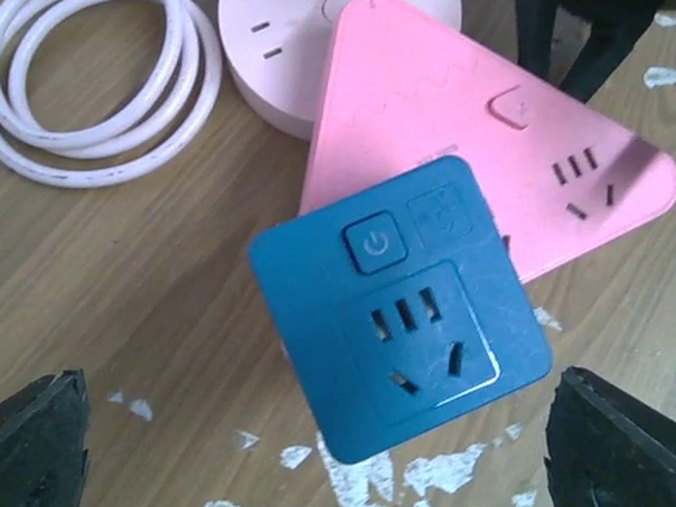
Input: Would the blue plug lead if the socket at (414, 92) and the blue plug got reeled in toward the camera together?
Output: yes
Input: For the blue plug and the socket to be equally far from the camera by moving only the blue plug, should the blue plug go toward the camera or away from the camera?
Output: away from the camera
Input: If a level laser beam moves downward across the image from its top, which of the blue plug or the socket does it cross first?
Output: the socket
